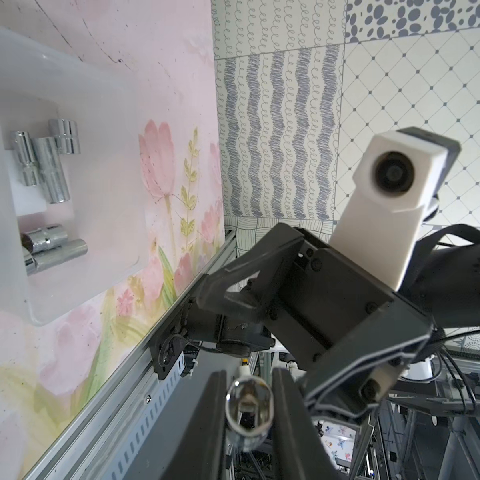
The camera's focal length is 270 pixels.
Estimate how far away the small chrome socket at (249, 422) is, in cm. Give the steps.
True size ≈ 2.2 cm
Edges: (249, 375), (249, 451)
Apparent size = 451 − 375 = 76 px
Depth = focal length × true size ÷ apparent size = 270 × 2.2 ÷ 76 = 7.8 cm
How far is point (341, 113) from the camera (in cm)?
59.0
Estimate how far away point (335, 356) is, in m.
0.109
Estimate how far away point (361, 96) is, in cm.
57.0
